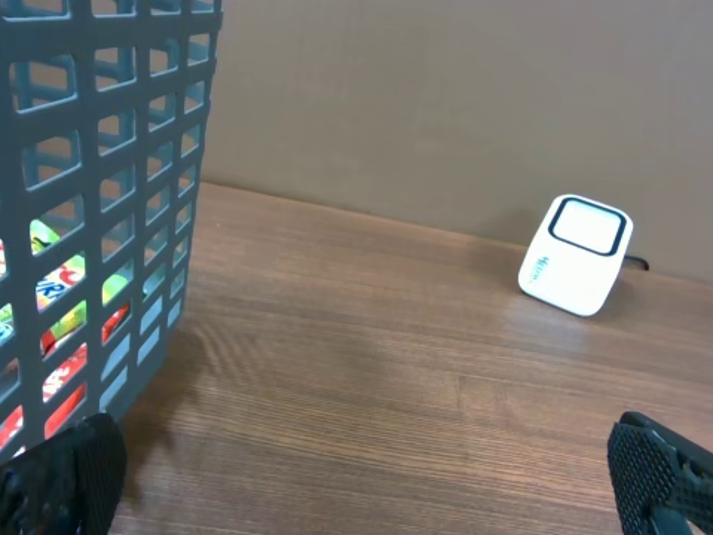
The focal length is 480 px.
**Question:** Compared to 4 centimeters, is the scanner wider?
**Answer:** Yes.

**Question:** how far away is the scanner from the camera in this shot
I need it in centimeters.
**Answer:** About 49.2 centimeters.

